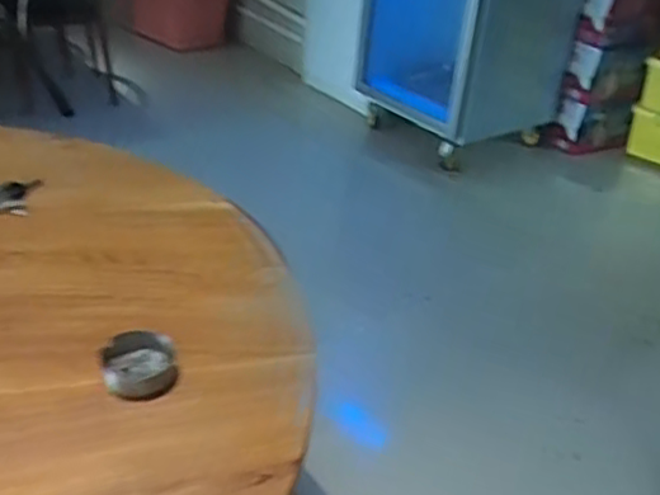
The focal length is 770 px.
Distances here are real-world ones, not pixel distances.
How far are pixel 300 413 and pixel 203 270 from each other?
10.42 inches

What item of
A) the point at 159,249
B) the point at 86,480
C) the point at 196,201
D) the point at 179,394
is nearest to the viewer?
the point at 86,480

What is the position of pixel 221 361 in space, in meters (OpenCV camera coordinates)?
(-0.118, 0.123, 0.838)

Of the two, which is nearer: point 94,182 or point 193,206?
point 193,206

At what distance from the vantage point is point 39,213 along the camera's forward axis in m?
1.122

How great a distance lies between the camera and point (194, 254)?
39.04 inches

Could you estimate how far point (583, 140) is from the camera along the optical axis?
257.9cm

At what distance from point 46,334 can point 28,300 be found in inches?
2.87

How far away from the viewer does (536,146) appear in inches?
105.18

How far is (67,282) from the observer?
0.926 meters

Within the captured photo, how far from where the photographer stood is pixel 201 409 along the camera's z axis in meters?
0.781

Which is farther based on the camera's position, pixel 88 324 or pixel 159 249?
pixel 159 249

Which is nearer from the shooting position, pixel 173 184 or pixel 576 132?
pixel 173 184

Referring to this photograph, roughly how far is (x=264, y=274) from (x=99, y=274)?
204mm

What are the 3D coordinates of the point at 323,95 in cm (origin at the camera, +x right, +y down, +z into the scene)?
(-2.6, -55.1, 281.6)

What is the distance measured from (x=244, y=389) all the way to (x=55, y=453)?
0.641 ft

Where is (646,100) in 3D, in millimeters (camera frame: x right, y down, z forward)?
(856, -397, 2122)

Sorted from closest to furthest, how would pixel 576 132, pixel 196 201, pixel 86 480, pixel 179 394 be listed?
pixel 86 480 → pixel 179 394 → pixel 196 201 → pixel 576 132

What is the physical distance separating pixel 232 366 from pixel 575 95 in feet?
6.432

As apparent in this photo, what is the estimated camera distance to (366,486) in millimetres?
1941

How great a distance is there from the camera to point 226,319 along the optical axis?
34.90 inches

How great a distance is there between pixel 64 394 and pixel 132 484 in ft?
0.453

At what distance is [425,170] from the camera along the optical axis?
2.594m
